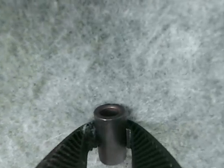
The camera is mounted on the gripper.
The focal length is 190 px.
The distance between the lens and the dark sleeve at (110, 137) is 11 centimetres.
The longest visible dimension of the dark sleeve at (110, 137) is 4 centimetres.
